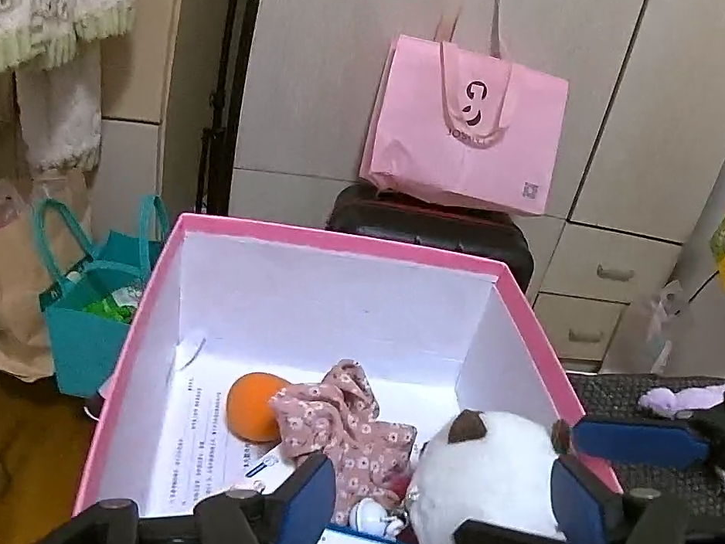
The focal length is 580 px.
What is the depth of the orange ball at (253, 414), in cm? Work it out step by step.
True size ≈ 4.1 cm
Opposite edges: (248, 443), (261, 372)
Size in pixels = √((261 − 248)² + (443 − 372)²) = 72 px
Distance from the camera = focal length × true size ÷ size in pixels = 580 × 4.1 ÷ 72 = 33.0 cm
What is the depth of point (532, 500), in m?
0.227
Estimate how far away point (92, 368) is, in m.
0.844
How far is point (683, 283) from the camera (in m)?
1.333
